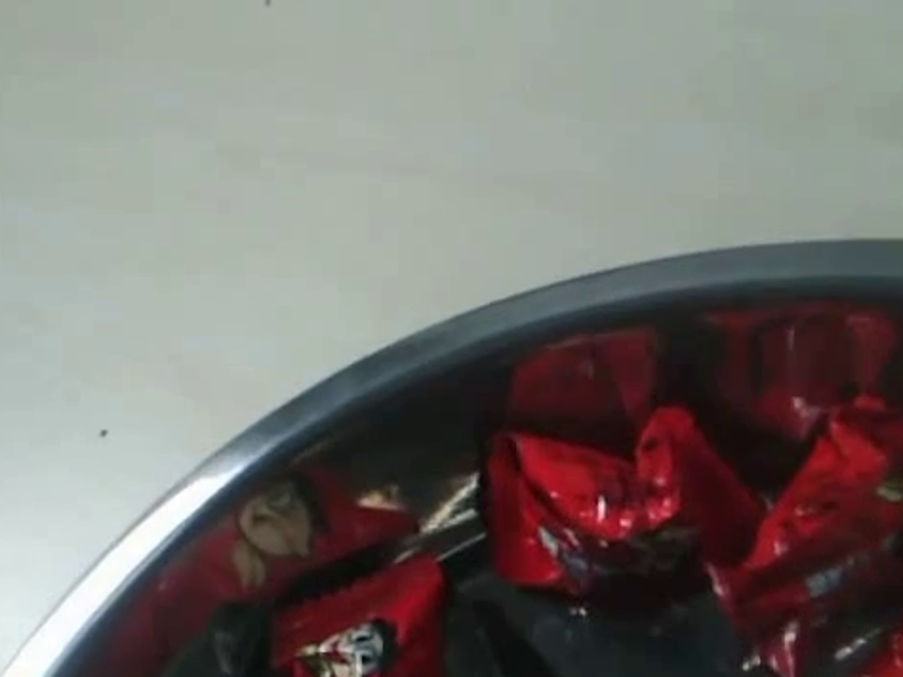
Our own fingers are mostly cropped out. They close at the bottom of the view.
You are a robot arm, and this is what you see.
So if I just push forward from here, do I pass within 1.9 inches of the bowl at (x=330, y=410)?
Yes
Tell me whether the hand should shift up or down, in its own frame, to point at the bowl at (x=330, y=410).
Up
